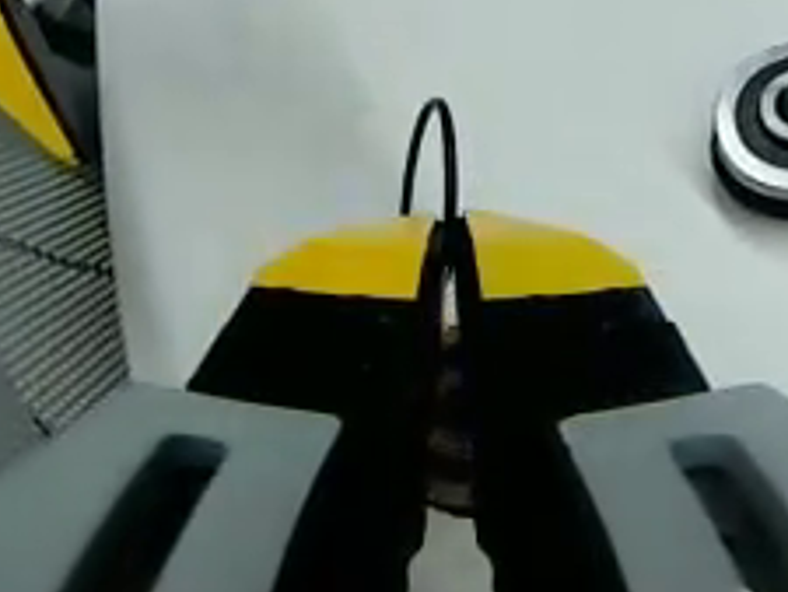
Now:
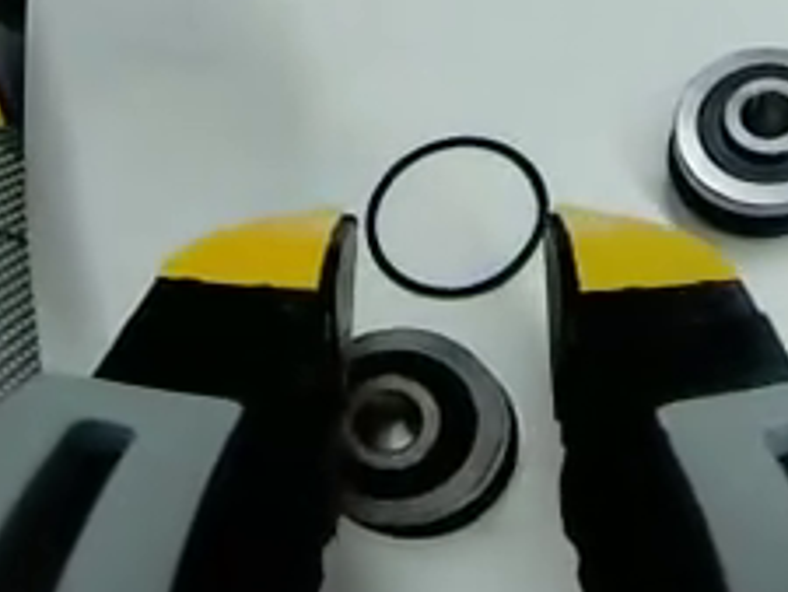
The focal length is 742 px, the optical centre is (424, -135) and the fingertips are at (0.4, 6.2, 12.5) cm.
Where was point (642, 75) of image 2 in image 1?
[677, 73]
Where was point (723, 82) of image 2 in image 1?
[758, 75]
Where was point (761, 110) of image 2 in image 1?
out of view
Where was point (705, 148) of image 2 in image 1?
[743, 138]
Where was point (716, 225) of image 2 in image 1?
[757, 210]
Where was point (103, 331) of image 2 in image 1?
[184, 345]
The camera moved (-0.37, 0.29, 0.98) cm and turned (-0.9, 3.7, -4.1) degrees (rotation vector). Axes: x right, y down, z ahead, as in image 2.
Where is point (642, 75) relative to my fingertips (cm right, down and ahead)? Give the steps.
In image 1: (677, 73)
Lens distortion: too large to triangulate
Estimated depth ≈ 17.8 cm
Right of the camera ≈ 5.5 cm
Down from the camera ≈ 5.3 cm
Offset = (right, down, depth) − fingertips = (5.5, 5.3, 17.8) − (0.4, 6.2, 12.5) = (5.1, -0.9, 5.3) cm
Between the fingers? no
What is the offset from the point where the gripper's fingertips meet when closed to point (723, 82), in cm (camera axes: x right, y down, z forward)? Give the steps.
In image 1: (758, 75)
Lens distortion: too large to triangulate
Estimated depth ≈ 14.9 cm
Right of the camera ≈ 6.6 cm
Down from the camera ≈ 4.8 cm
Offset = (right, down, depth) − fingertips = (6.6, 4.8, 14.9) − (0.4, 6.2, 12.5) = (6.2, -1.4, 2.4) cm
Between the fingers? no
